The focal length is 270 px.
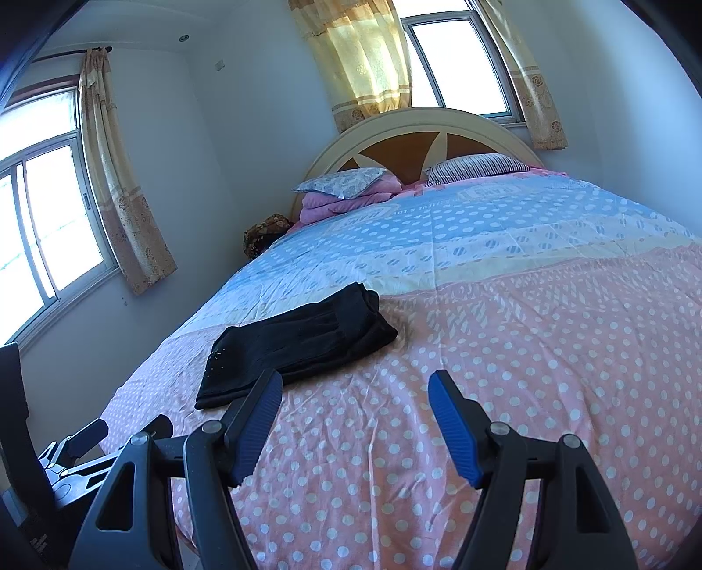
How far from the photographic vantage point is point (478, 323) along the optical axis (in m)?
0.31

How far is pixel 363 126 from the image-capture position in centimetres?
151.3

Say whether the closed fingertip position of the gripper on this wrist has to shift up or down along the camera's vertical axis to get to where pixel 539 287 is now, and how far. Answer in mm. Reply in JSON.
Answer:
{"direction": "up", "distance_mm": 56}

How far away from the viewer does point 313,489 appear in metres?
0.19

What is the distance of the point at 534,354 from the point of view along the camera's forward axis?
0.23 m

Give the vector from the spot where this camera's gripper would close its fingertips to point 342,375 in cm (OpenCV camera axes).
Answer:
(-1.4, 5.5, 19.2)

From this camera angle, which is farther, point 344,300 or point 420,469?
point 344,300

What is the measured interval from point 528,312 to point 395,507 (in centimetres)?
27.0

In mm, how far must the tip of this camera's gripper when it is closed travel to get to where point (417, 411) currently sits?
143

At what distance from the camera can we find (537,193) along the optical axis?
0.74 metres

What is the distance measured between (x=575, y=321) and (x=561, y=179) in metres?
1.06

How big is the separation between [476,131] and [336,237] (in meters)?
1.28

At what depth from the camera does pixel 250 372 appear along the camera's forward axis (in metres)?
0.35

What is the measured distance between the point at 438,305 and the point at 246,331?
318 mm

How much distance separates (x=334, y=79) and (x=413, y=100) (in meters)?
0.56

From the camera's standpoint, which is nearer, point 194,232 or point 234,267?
point 194,232

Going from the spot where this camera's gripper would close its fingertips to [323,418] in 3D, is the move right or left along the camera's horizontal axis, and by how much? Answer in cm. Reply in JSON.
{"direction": "left", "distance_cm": 3.3}

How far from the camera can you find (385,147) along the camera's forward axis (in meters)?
1.57

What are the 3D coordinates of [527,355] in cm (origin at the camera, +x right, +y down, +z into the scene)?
(18.1, 5.7, 23.4)

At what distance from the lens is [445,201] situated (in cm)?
96.4

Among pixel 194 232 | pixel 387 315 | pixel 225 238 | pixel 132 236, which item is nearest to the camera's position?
pixel 387 315

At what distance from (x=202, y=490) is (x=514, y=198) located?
0.99 metres

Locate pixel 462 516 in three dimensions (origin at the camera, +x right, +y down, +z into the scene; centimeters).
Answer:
(7.8, 15.3, 13.4)

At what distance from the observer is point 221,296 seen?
80.8 centimetres

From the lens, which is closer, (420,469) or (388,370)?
(420,469)

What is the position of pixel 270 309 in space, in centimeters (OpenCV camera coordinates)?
(-18.1, 1.8, 57.6)

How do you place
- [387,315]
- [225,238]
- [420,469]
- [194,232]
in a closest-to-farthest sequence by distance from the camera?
[420,469]
[387,315]
[194,232]
[225,238]
